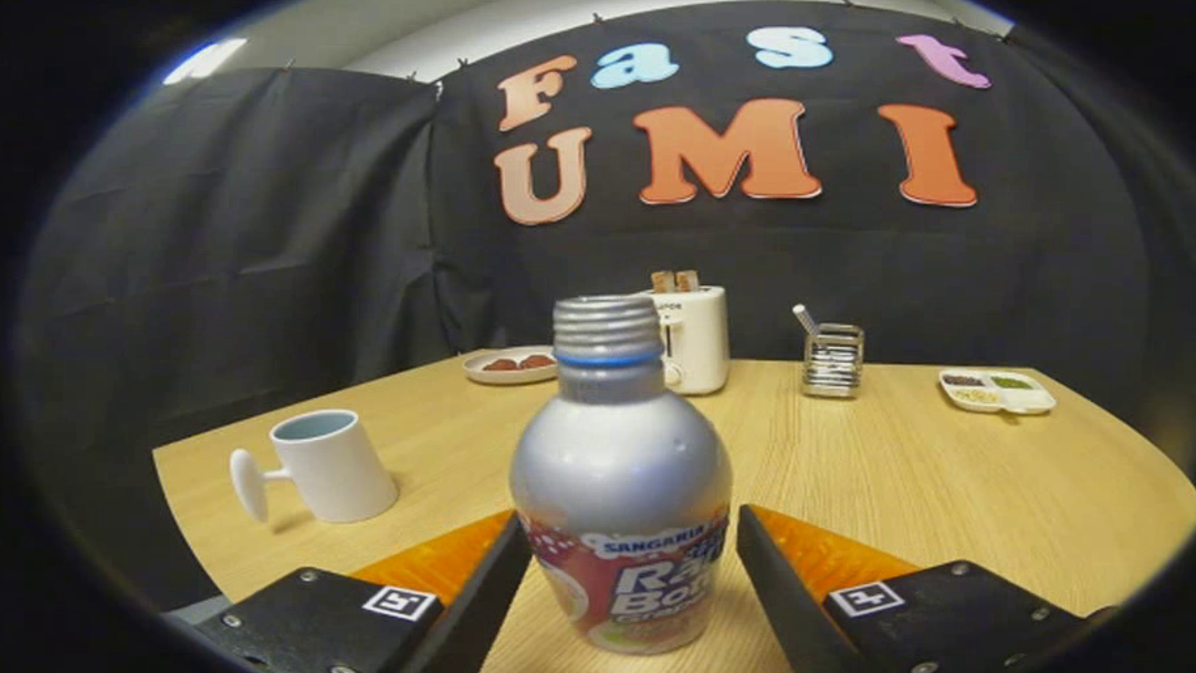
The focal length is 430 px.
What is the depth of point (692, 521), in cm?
10.9
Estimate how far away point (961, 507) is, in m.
0.207
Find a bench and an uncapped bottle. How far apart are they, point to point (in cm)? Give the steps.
Bench: at (950, 494), depth ≈ 22.5 cm
Uncapped bottle: at (620, 494), depth ≈ 10.2 cm
Difference in the image plane ≈ 24.2 cm
Depth difference = 22.5 - 10.2 = 12.3 cm
Distance = √(difference in the image plane² + depth difference²) = √(24.2² + 12.3²) = 27.1 cm
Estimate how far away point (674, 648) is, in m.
0.143
